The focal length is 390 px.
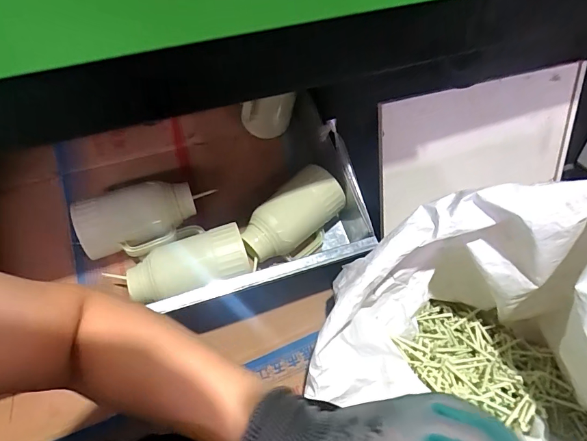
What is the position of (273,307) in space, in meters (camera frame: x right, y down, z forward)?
(-0.052, 0.222, 0.994)

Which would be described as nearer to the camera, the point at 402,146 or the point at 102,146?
the point at 402,146

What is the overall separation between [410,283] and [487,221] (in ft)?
0.83

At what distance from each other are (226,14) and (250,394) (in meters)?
0.34

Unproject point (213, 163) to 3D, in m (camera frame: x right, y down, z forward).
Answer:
(-0.232, -0.165, 1.117)

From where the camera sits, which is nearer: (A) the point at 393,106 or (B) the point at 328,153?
(A) the point at 393,106

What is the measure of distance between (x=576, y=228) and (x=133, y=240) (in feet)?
2.87

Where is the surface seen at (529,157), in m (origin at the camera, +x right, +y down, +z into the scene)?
(0.633, -0.170, 1.038)

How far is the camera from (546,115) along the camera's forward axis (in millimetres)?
987

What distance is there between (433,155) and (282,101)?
15.46 inches

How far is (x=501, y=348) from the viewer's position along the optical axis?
3.120 feet

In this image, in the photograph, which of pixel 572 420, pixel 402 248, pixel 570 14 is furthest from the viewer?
pixel 572 420

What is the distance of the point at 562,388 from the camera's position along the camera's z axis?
92.0 cm

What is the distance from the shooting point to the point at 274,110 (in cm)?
97.3

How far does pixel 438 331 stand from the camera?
97.4 cm

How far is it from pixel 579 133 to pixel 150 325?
1296 mm

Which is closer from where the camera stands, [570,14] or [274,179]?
[570,14]

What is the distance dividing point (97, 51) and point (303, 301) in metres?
0.74

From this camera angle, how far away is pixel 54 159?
97.9 cm

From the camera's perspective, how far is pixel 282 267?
0.79 m

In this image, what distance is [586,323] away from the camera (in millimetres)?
636

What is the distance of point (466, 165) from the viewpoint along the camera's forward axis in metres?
1.01

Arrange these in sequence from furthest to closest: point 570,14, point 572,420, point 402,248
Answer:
point 572,420
point 570,14
point 402,248
